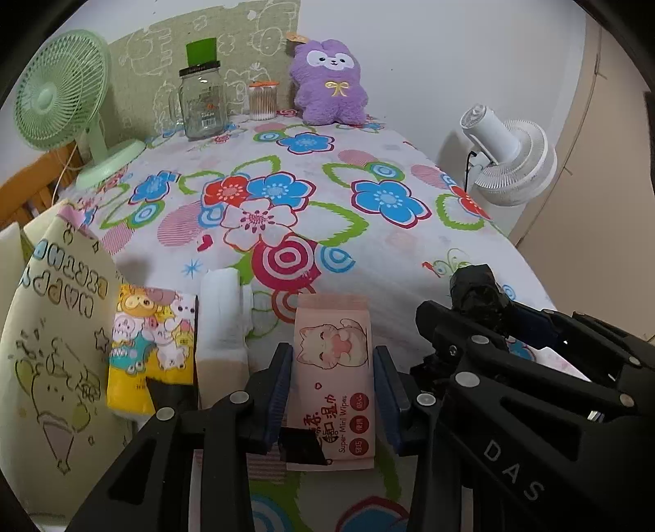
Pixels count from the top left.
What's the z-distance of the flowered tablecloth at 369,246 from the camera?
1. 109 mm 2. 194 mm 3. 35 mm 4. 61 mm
2
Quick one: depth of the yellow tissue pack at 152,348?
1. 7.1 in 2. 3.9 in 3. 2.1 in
2
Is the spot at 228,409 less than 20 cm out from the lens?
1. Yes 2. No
1
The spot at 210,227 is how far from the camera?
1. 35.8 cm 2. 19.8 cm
2
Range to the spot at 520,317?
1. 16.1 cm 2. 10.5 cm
2
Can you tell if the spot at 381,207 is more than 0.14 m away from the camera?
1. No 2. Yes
2
